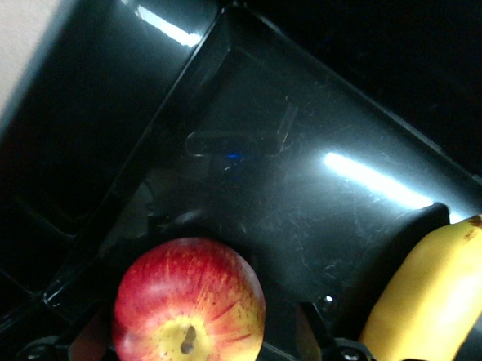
If the banana located at (425, 314) rolls and bumps the apple located at (190, 308), does the apple located at (190, 308) get pushed right or left as the camera sees it?

Left

As the camera sees it, are both 'the gripper isn't left of the banana located at (425, 314)' and 'the banana located at (425, 314) isn't right of the gripper' true?

No

